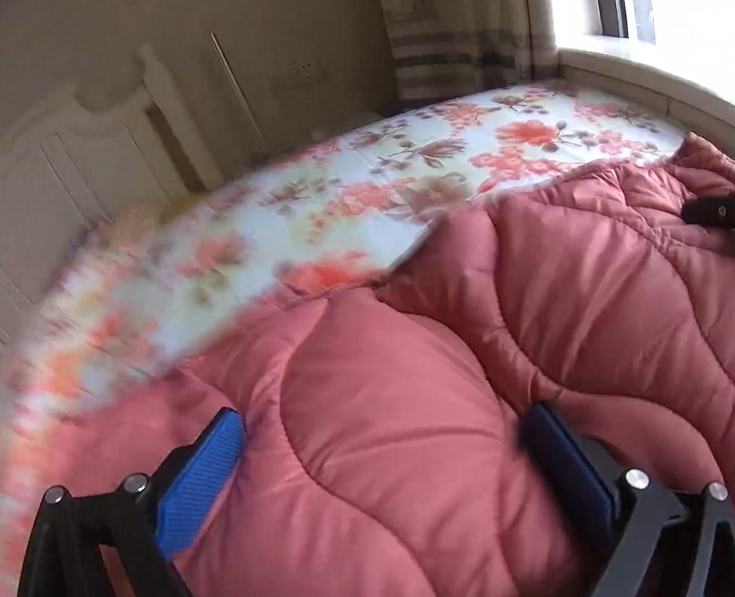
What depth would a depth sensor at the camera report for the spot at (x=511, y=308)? Maybe 12.6 cm.
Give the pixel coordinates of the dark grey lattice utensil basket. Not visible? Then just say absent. absent
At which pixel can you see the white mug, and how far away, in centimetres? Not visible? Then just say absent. absent
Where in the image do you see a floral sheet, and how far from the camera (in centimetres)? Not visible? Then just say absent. (x=331, y=199), 32.0 cm
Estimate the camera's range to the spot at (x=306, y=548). Approximately 7.4 cm.
